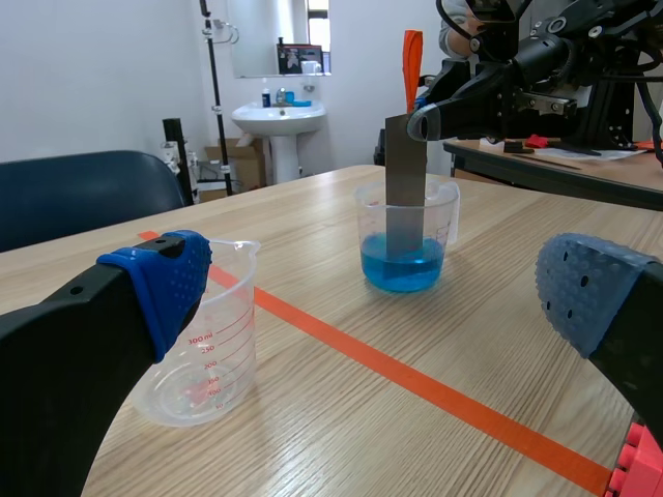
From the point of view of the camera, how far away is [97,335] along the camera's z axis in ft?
0.237

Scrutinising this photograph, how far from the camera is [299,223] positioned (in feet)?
1.850

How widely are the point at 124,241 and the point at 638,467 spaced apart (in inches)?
20.51

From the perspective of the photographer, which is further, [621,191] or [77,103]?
[77,103]

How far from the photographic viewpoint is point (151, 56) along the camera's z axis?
6.502 feet

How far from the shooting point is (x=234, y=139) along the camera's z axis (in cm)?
251.5

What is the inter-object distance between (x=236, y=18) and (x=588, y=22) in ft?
9.524

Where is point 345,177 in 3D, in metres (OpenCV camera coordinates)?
(0.021, -0.156, 0.814)

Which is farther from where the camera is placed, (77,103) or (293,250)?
(77,103)

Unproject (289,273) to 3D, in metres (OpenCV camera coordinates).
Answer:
(-0.046, 0.018, 0.417)

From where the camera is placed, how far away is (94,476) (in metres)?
0.204

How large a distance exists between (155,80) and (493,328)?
220.1 centimetres

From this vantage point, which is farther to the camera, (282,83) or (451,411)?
(282,83)

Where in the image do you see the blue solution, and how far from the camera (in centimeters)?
[404,271], 35.9 centimeters

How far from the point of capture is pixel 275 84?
2.504 meters

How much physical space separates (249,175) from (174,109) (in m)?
0.583

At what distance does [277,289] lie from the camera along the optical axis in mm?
386

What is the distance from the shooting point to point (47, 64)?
1.696 m
